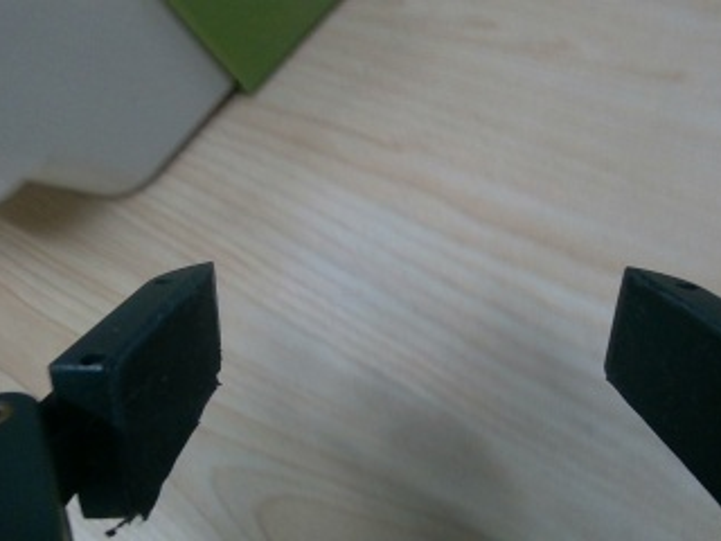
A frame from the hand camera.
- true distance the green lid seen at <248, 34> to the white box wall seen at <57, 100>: 82 millimeters
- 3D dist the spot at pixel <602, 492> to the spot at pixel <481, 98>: 153 millimeters
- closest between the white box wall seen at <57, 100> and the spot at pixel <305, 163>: the white box wall seen at <57, 100>
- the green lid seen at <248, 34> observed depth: 192 millimeters
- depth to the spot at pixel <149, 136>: 174 millimeters
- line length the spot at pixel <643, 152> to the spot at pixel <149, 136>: 184 millimeters
